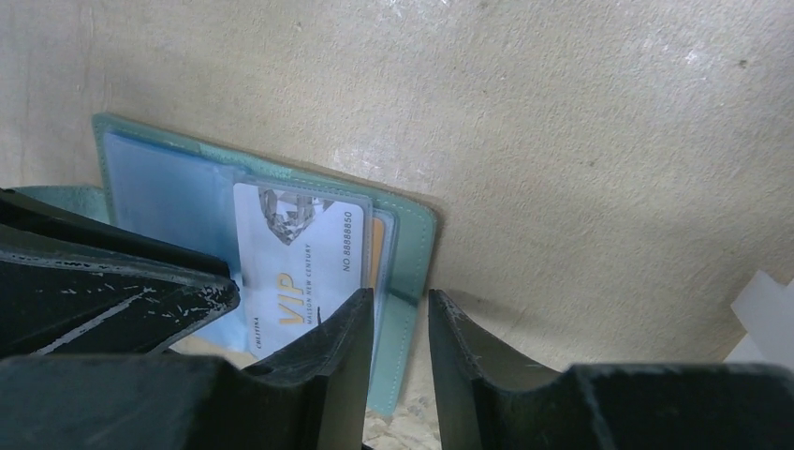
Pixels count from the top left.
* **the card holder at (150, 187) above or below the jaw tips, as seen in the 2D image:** Above.
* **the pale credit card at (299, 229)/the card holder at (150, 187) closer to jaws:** The pale credit card.
